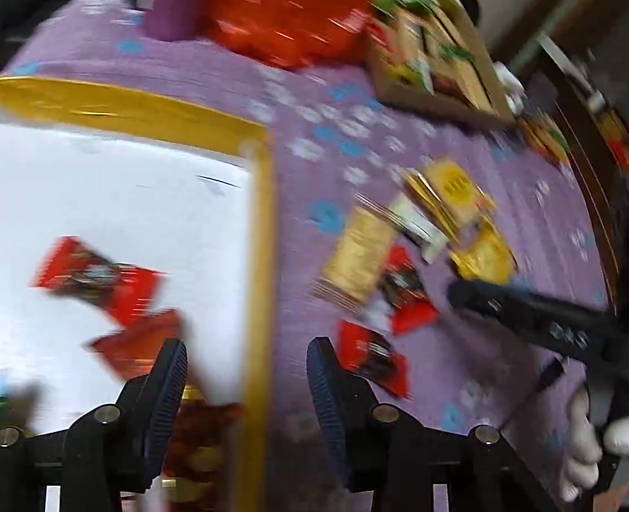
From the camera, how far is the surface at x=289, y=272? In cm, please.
About 22.4 cm.

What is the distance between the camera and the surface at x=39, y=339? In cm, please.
About 13.6 cm.

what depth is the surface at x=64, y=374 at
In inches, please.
About 5.4 in.

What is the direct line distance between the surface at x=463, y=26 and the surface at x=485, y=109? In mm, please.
About 163 mm.

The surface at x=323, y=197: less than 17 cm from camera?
No.

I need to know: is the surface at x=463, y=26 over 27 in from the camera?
No.

